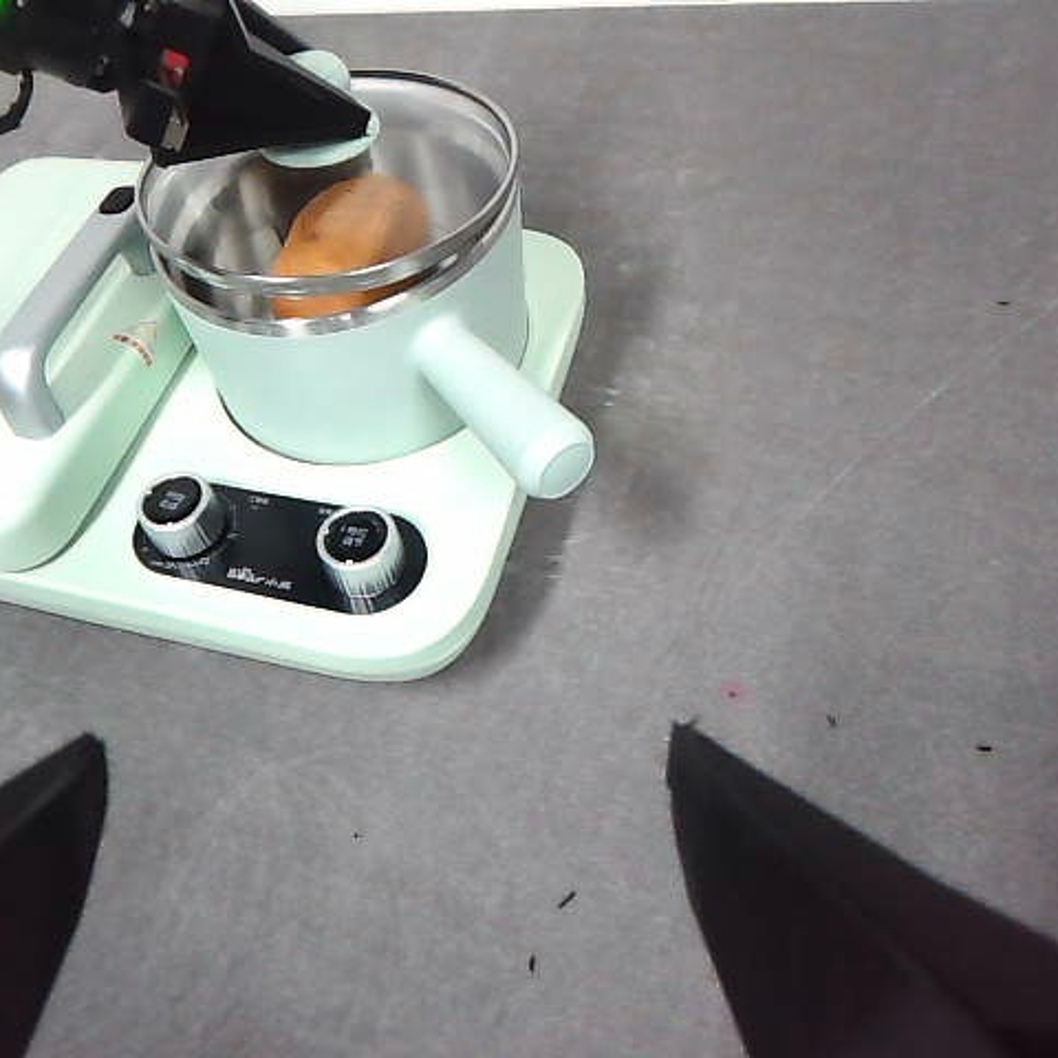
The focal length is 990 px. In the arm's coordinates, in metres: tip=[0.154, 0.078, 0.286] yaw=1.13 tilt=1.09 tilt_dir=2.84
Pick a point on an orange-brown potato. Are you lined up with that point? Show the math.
Orange-brown potato: at (349, 230)
Where the gripper would land if lowered vertically: below the image
Error right in the image ≈ -0.046 m
Error up in the image ≈ 0.298 m
Image right, in the arm's axes = (cos(yaw), sin(yaw)) = (cos(1.13), sin(1.13)) = (0.427, 0.904)
Image up, in the arm's axes = (-sin(yaw), cos(yaw)) = (-0.904, 0.427)
Move = error right · image right + error up · image up = -0.046 · (0.427, 0.904) + 0.298 · (-0.904, 0.427) = (-0.289, 0.086) m
Target = tip + move = (0.154, 0.078) + (-0.289, 0.086) = (-0.135, 0.164) m
Length of the move = √((-0.289)² + 0.086²) = 0.302 m
Lined up (within 0.02 m)? 0.302 ≥ 0.02, so no
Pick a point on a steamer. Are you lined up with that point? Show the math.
Steamer: at (344, 364)
Where the gripper would land if lowered vertically: below the image
Error right in the image ≈ -0.053 m
Error up in the image ≈ 0.241 m
Image right, in the arm's axes = (cos(yaw), sin(yaw)) = (cos(1.13), sin(1.13)) = (0.427, 0.904)
Image up, in the arm's axes = (-sin(yaw), cos(yaw)) = (-0.904, 0.427)
Move = error right · image right + error up · image up = -0.053 · (0.427, 0.904) + 0.241 · (-0.904, 0.427) = (-0.240, 0.055) m
Target = tip + move = (0.154, 0.078) + (-0.240, 0.055) = (-0.086, 0.133) m
Length of the move = √((-0.240)² + 0.055²) = 0.246 m
Lined up (within 0.02 m)? 0.246 ≥ 0.02, so no
